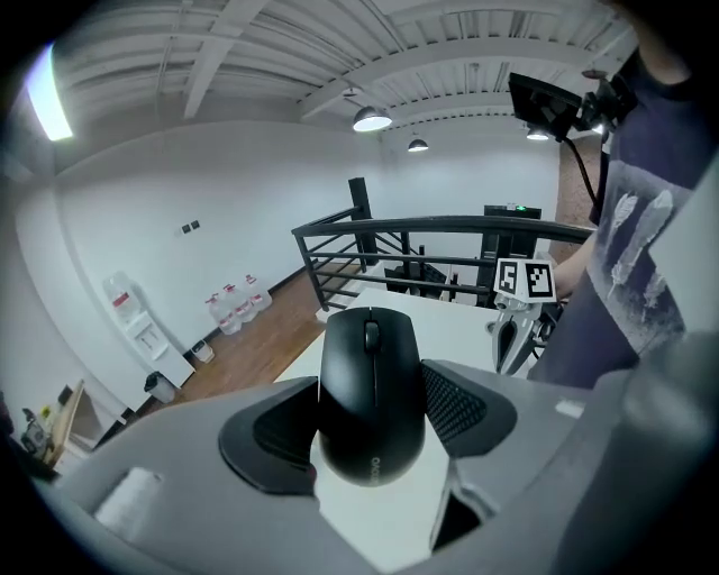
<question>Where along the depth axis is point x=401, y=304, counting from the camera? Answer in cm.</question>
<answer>62.3 cm.</answer>
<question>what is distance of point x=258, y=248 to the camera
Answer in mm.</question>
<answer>2172 mm.</answer>
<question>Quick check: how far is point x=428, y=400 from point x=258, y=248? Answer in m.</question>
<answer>2.661 m.</answer>
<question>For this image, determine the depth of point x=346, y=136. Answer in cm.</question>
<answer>303.3 cm.</answer>
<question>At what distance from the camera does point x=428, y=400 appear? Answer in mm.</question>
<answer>95 mm.</answer>
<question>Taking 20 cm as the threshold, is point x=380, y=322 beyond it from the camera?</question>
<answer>No.</answer>
